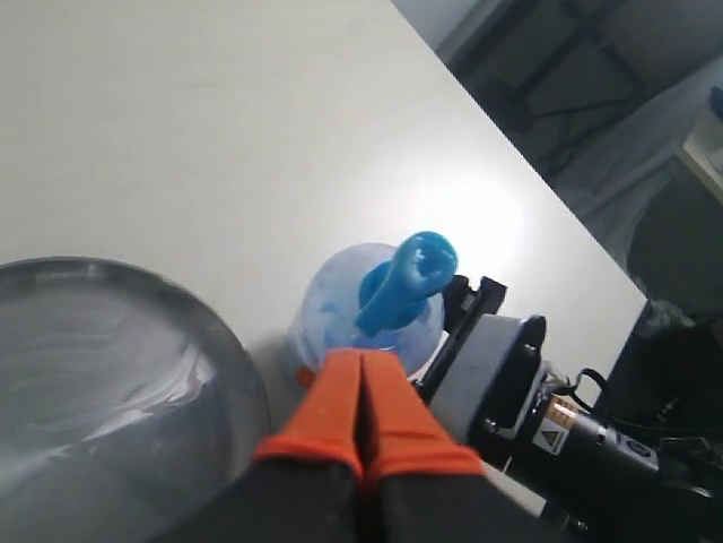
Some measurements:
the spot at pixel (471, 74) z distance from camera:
236 centimetres
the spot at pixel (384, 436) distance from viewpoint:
8 centimetres
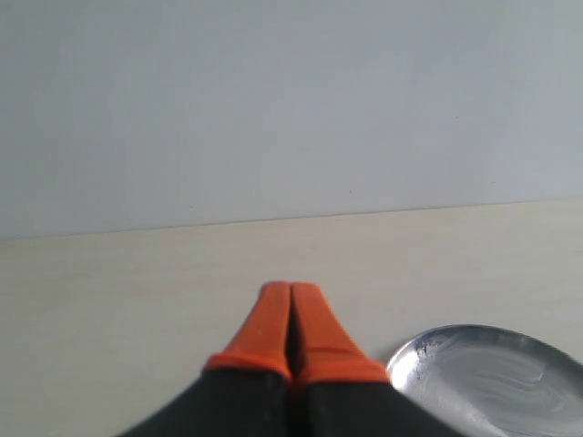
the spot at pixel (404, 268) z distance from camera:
63 centimetres
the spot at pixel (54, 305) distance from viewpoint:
55 centimetres
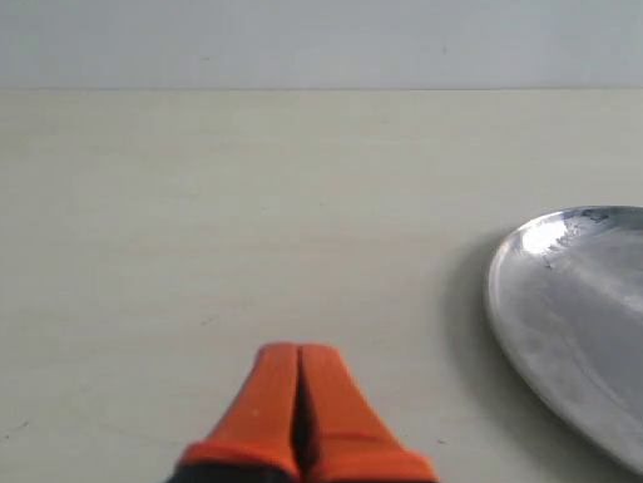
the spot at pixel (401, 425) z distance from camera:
32 centimetres
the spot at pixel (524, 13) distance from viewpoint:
64 centimetres
